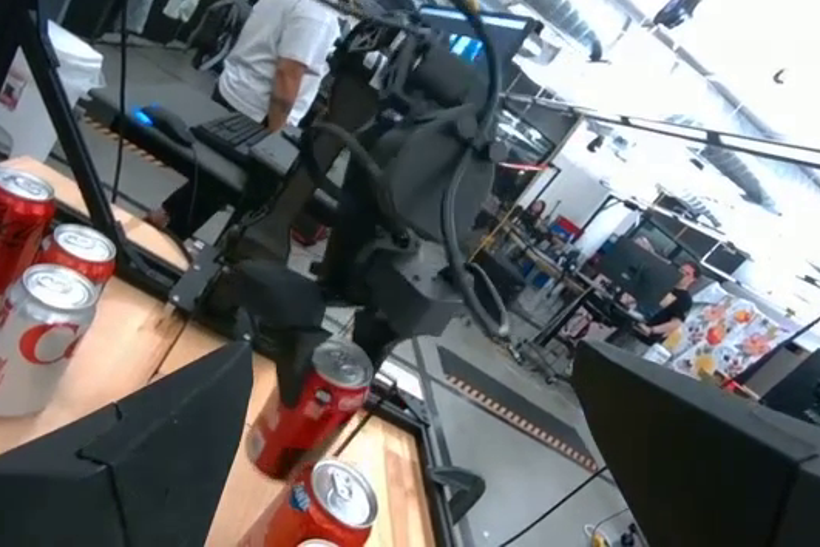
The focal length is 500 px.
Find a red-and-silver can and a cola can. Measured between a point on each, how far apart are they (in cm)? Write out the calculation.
Red-and-silver can: at (47, 308), depth ~ 37.8 cm
Cola can: at (294, 430), depth ~ 38.0 cm
Gap across the image ~ 21.0 cm
Depth gap = 38.0 - 37.8 = 0.2 cm
Total distance = sqrt(gap across the image**2 + depth gap**2) = sqrt(21.0**2 + 0.2**2) = 21.0 cm
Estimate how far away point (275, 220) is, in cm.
62.9
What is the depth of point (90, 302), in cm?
40.9
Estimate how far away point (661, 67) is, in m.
4.294
